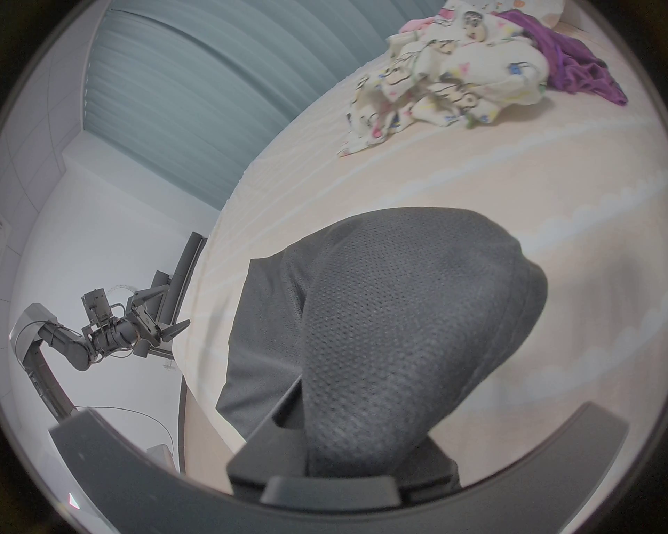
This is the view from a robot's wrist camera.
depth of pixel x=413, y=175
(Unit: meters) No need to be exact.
0.15 m
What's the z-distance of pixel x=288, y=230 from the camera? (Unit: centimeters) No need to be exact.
26 cm
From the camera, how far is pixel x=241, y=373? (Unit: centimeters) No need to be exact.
19 cm
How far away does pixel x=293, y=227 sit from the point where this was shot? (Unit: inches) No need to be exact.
10 in
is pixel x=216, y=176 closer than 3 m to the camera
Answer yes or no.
yes
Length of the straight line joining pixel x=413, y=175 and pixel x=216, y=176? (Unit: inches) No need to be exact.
92 in
